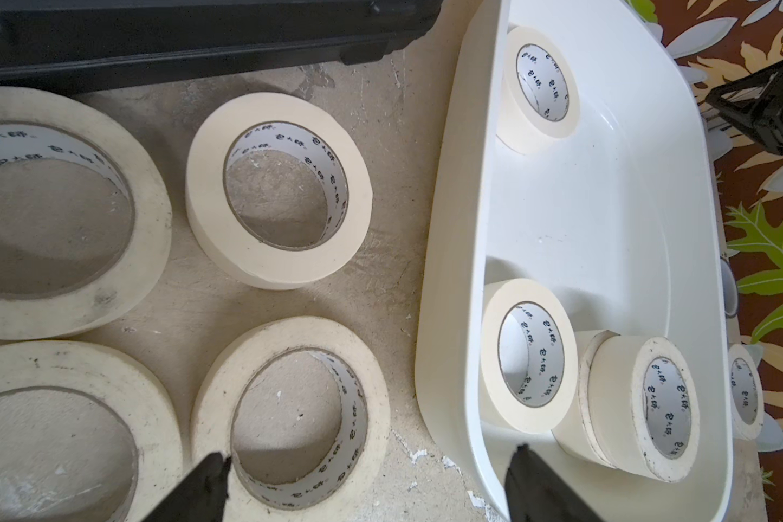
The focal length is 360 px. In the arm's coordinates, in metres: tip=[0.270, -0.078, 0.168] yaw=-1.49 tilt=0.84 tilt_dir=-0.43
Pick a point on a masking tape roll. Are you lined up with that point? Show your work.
Masking tape roll: at (277, 515)
Going straight down, the gripper lands at: (256, 408)
Error right in the image ≈ 0.008 m
Error up in the image ≈ -0.048 m
Image right, in the arm's axes = (cos(yaw), sin(yaw)) = (cos(-1.49), sin(-1.49)) = (0.081, -0.997)
Image up, in the arm's axes = (-sin(yaw), cos(yaw)) = (0.997, 0.081)
Move = error right × image right + error up × image up = 0.008 × (0.081, -0.997) + (-0.048) × (0.997, 0.081) = (-0.047, -0.012) m
Target = tip + move = (0.270, -0.078) + (-0.047, -0.012) = (0.223, -0.090) m
Length of the move = √((-0.047)² + (-0.012)²) = 0.049 m
Lined up (within 0.02 m)? 0.049 ≥ 0.02, so no
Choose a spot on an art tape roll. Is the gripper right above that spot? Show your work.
Art tape roll: at (266, 120)
Going straight down, the gripper lands at: (256, 408)
Error right in the image ≈ -0.013 m (measured parallel to the ground, though from here the point appears right of the landing spot)
Error up in the image ≈ 0.165 m
Image right, in the arm's axes = (cos(yaw), sin(yaw)) = (cos(-1.49), sin(-1.49)) = (0.081, -0.997)
Image up, in the arm's axes = (-sin(yaw), cos(yaw)) = (0.997, 0.081)
Move = error right × image right + error up × image up = -0.013 × (0.081, -0.997) + 0.165 × (0.997, 0.081) = (0.163, 0.026) m
Target = tip + move = (0.270, -0.078) + (0.163, 0.026) = (0.433, -0.052) m
Length of the move = √(0.163² + 0.026²) = 0.165 m
Lined up (within 0.02 m)? 0.165 ≥ 0.02, so no
